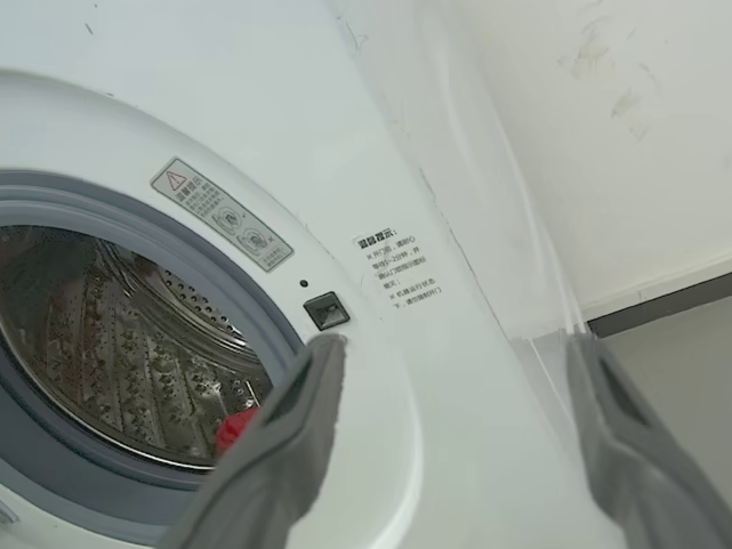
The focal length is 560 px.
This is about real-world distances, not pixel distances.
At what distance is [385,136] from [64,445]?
47.3 cm

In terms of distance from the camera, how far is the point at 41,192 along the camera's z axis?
0.361 m

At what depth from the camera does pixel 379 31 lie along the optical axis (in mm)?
315

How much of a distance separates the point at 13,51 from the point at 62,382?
406mm

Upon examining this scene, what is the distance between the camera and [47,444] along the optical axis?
21.57 inches

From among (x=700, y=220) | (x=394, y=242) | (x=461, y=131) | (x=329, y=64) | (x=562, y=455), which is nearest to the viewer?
(x=329, y=64)

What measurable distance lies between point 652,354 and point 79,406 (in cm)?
79.5

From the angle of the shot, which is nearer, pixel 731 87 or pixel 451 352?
pixel 451 352

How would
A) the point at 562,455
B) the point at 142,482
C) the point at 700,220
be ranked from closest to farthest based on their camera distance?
the point at 562,455 → the point at 142,482 → the point at 700,220

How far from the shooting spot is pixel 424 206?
29.2 cm

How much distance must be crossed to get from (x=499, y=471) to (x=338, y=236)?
7.62 inches

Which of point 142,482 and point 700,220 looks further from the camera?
point 700,220

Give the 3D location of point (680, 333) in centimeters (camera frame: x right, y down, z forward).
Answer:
(50.9, 9.4, 85.8)

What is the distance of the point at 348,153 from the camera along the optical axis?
288 mm

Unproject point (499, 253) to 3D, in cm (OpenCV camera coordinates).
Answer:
(9.5, -1.5, 39.8)

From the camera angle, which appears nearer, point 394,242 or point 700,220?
point 394,242

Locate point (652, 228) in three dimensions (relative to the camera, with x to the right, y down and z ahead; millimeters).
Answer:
(453, -76, 854)

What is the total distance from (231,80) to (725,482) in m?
0.675

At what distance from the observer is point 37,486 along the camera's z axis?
1.694ft

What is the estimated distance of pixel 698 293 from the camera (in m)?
0.876

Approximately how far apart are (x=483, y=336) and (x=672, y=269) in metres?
0.704

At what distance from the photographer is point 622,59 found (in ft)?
2.502

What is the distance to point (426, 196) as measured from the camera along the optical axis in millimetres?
290
